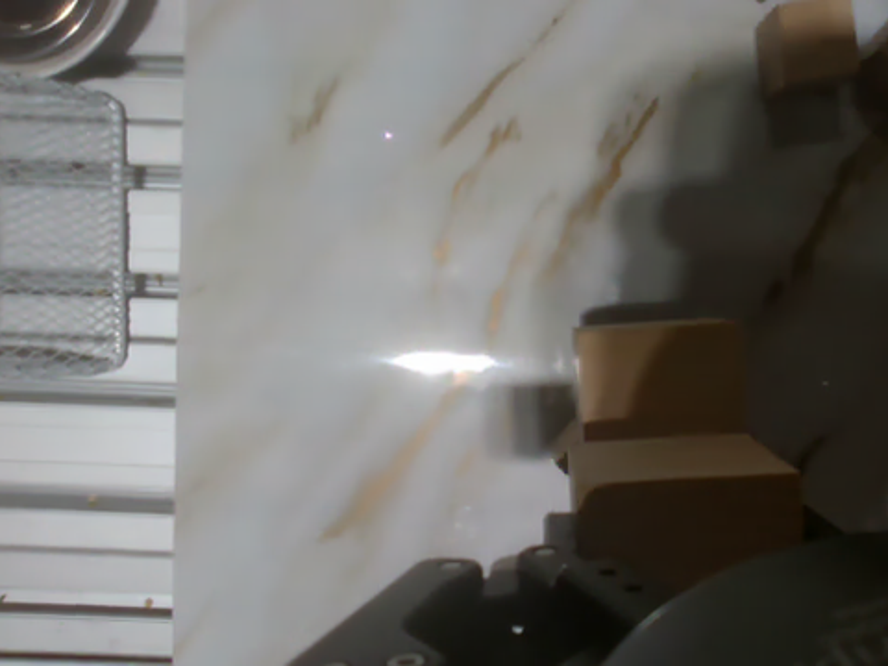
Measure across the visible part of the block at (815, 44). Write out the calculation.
Actual span ≈ 3.7 cm
Opposite edges: (758, 52), (855, 39)
Span in pixels = sqrt((855 - 758)^2 + (52 - 39)^2) = 98 px
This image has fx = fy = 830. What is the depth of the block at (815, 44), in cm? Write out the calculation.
Depth = focal length * actual span / span in pixels = 830 * 3.7 / 98 = 31.3 cm
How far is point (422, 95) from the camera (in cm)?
34.8
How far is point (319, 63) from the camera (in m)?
0.348
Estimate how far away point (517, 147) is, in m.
0.350
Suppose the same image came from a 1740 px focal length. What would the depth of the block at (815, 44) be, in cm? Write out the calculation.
Depth = focal length * actual span / span in pixels = 1740 * 3.7 / 98 = 65.7 cm
